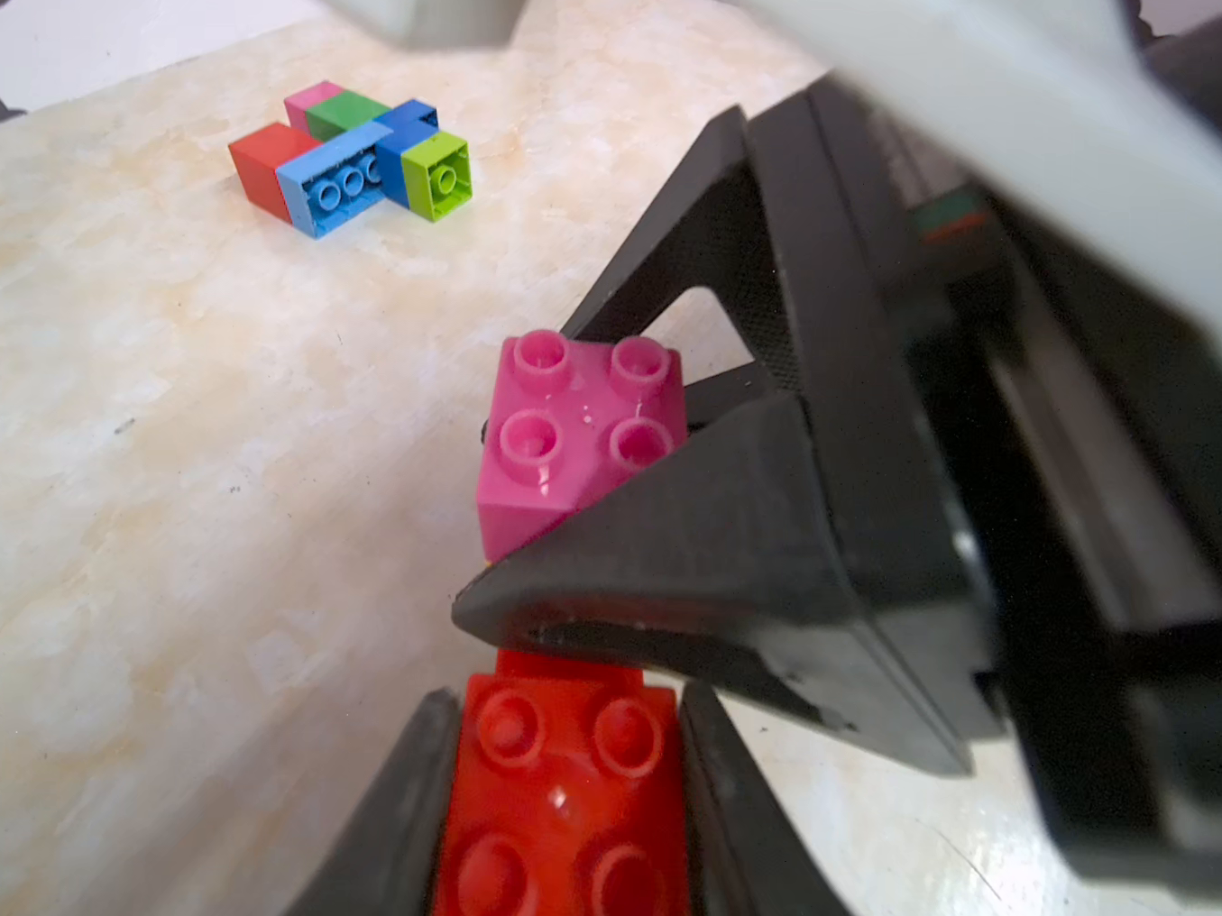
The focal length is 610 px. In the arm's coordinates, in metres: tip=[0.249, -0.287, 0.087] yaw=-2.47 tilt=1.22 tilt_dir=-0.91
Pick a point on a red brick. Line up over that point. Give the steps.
Red brick: pixel (556, 804)
Spot straight below the gripper: (559, 726)
Error right in the picture ≈ 0.000 m
Error up in the picture ≈ -0.011 m
Picture right, in the arm's axes = (cos(yaw), sin(yaw)) = (cos(-2.47), sin(-2.47)) = (-0.783, -0.622)
Picture up, in the arm's axes = (-sin(yaw), cos(yaw)) = (0.622, -0.783)
Move = error right × picture right + error up × picture up = 0.000 × (-0.783, -0.622) + (-0.011) × (0.622, -0.783) = (-0.007, 0.009) m
Target = tip + move = (0.249, -0.287) + (-0.007, 0.009) = (0.242, -0.278) m
Distance to move = √((-0.007)² + 0.009²) = 0.011 m
Lined up to begin with (within 0.02 m)? 0.011 < 0.02, so yes
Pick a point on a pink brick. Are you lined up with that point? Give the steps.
Pink brick: pixel (574, 435)
Spot straight below the gripper: (559, 726)
Error right in the picture ≈ 0.001 m
Error up in the picture ≈ 0.031 m
Picture right, in the arm's axes = (cos(yaw), sin(yaw)) = (cos(-2.47), sin(-2.47)) = (-0.783, -0.622)
Picture up, in the arm's axes = (-sin(yaw), cos(yaw)) = (0.622, -0.783)
Move = error right × picture right + error up × picture up = 0.001 × (-0.783, -0.622) + 0.031 × (0.622, -0.783) = (0.018, -0.025) m
Target = tip + move = (0.249, -0.287) + (0.018, -0.025) = (0.267, -0.312) m
Distance to move = √(0.018² + (-0.025)²) = 0.031 m
Lined up (within 0.02 m)? 0.031 ≥ 0.02, so no
